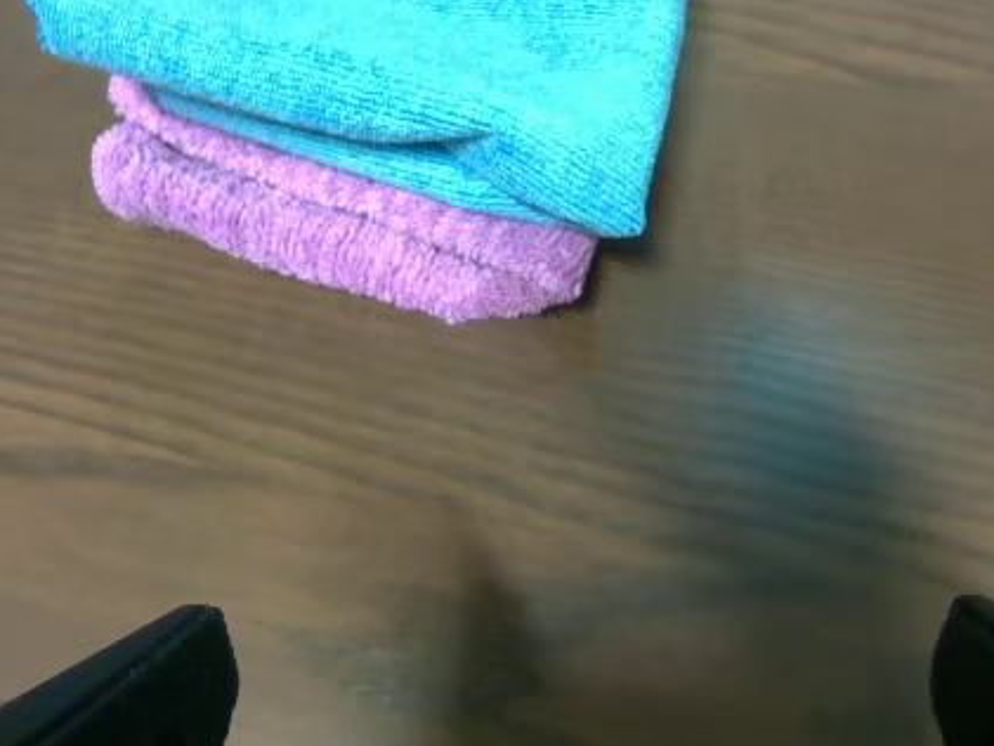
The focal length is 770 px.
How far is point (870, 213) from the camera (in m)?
0.241
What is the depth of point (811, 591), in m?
0.183
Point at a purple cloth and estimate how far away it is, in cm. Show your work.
Location: (341, 232)
Edges: (98, 140), (569, 300)
Size in pixels = sqrt((569 - 98)^2 + (300 - 140)^2) = 497 px
Actual size ≈ 14.6 cm
Distance from the camera = focal length * actual size / size in pixels = 770 * 14.6 / 497 = 22.6 cm
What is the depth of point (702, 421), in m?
0.206
